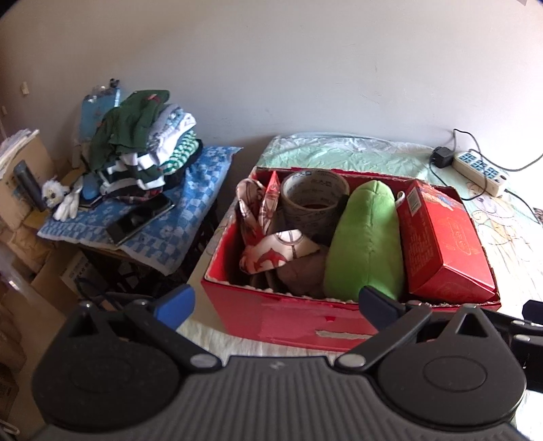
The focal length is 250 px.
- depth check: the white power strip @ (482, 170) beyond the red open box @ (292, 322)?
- yes
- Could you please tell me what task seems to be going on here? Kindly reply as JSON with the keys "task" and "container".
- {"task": "packing items into or taking them out of a container", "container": "red box"}
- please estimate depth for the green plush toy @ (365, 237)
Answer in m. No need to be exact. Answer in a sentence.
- The camera is separated from the green plush toy @ (365, 237) by 0.21 m.
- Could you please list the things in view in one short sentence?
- I can see a large open red box holding a green plush-like item, a roll of tape, a smaller red box and patterned cloth, along with a pile of clothes, a phone, a power strip and a black gripper.
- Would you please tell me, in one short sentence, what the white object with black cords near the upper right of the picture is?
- It appears to be a white power strip.
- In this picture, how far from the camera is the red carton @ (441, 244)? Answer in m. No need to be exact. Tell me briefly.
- The red carton @ (441, 244) sits 0.17 m from the camera.
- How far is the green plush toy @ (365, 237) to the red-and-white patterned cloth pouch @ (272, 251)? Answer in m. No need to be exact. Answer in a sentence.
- The 3D distance between the green plush toy @ (365, 237) and the red-and-white patterned cloth pouch @ (272, 251) comes to 0.08 m.
